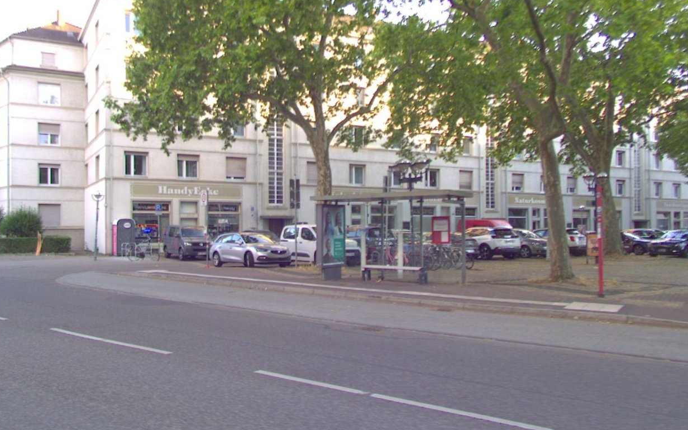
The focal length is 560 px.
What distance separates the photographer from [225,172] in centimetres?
3814

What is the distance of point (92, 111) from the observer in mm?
37412

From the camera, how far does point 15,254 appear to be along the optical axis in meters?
31.8

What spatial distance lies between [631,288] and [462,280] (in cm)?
435

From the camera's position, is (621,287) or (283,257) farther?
(283,257)

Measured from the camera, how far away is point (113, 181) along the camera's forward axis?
111ft

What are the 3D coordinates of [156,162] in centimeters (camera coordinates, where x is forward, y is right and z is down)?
(3532, -1234, -335)

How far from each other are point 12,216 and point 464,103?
27942mm

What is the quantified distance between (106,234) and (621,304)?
29.5 metres

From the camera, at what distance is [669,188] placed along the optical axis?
6781cm

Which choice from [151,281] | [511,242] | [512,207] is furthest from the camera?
[512,207]

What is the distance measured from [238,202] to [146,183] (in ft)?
22.0

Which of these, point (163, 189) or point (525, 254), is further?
point (163, 189)

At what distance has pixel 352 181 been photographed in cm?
4440

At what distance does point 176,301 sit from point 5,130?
1353 inches

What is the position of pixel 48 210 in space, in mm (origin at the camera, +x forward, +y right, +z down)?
(39576, -22344, -355)

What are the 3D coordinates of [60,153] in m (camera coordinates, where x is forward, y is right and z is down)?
(40.01, -21.63, -4.57)

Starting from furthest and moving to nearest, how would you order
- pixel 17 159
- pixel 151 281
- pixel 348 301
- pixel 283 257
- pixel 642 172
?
pixel 642 172 > pixel 17 159 > pixel 283 257 > pixel 151 281 > pixel 348 301

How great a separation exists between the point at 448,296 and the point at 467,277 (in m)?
5.11

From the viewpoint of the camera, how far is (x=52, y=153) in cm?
3968

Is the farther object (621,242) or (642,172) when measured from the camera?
(642,172)

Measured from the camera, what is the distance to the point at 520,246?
28849 millimetres

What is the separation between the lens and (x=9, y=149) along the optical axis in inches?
1502
